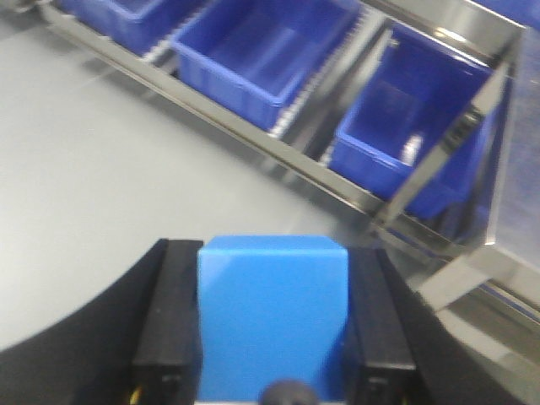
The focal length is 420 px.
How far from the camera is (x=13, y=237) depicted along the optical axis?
1144 millimetres

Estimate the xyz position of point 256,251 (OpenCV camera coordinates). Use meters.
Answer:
(-0.001, 0.016, 0.099)

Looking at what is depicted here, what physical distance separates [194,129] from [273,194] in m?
0.369

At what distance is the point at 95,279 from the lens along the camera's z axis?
3.827 ft

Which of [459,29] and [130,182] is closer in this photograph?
[459,29]

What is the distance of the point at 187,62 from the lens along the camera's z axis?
1173mm

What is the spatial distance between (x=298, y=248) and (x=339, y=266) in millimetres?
11

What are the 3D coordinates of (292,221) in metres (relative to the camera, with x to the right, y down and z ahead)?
(0.106, 0.118, 1.349)

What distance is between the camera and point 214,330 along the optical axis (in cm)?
10.1

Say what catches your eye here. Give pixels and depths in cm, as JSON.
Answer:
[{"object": "sky-blue block", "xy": [272, 316], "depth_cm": 10.0}]

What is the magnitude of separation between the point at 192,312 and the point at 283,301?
0.022 m

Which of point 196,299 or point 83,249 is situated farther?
point 83,249

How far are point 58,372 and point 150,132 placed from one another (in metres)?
1.336

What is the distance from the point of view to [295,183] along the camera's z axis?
54.73 inches

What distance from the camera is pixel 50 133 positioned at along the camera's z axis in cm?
128.0

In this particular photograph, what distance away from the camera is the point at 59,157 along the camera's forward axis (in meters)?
1.254

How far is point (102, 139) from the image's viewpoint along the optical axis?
1.307 m

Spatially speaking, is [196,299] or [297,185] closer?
[196,299]
